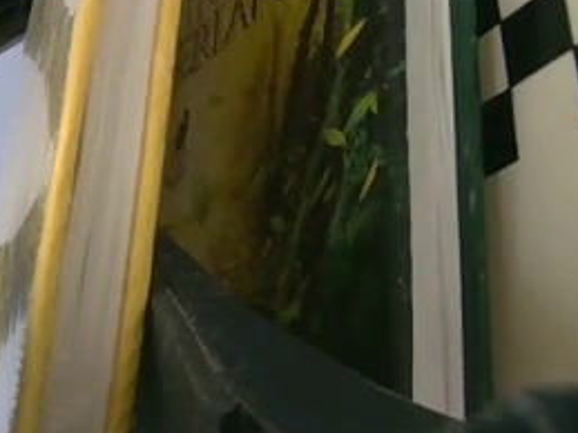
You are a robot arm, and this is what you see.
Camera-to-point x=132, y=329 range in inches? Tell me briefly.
Close to 4.6 in.

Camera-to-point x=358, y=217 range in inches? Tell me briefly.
Close to 5.8 in.

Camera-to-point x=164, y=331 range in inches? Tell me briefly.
Close to 4.2 in.

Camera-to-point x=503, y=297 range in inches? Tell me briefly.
Close to 5.7 in.

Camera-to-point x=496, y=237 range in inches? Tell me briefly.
Close to 5.9 in.

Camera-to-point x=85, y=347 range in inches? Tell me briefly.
Close to 4.4 in.

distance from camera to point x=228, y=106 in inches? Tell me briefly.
The depth is 7.5 in.

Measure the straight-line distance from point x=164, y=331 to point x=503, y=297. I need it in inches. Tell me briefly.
approx 2.2 in

